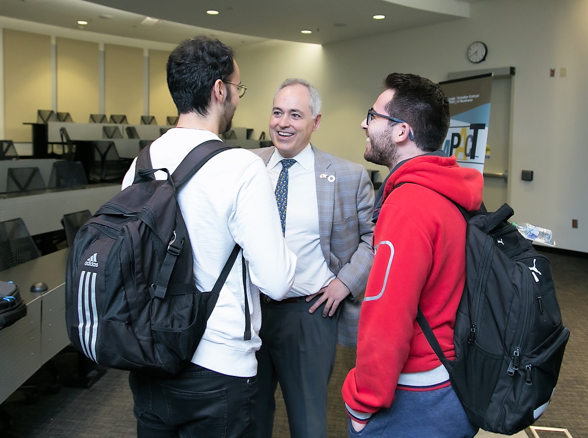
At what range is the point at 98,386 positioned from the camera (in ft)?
9.97

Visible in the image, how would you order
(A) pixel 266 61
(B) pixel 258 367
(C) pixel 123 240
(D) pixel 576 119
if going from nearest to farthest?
(C) pixel 123 240 < (B) pixel 258 367 < (D) pixel 576 119 < (A) pixel 266 61

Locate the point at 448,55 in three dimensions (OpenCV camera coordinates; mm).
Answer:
(2521, -2663, 7980)

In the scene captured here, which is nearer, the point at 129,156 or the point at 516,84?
the point at 516,84

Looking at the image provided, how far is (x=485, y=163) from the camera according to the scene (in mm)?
7695

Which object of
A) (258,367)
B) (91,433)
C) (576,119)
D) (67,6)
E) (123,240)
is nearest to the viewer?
(123,240)

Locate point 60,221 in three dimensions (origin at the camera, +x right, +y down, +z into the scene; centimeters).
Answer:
(-218, 2, 456)

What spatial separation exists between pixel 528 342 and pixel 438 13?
746 cm

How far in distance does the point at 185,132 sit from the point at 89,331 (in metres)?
0.48

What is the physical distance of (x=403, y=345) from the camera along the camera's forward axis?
99 centimetres

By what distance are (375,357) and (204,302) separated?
14.9 inches

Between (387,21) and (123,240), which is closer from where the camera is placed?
(123,240)

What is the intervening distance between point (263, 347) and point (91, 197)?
3888 millimetres

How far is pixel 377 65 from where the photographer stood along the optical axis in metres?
9.31

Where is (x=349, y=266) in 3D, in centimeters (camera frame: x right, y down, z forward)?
(20, 17, 174)

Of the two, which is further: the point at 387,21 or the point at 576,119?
the point at 387,21

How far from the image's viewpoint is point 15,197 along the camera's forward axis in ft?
13.7

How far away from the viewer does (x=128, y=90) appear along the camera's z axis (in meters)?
15.0

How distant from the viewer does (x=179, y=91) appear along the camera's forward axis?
1143mm

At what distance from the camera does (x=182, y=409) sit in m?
1.09

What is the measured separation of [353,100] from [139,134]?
20.4 ft

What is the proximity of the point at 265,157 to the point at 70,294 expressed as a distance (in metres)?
1.04

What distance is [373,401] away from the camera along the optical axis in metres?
1.01
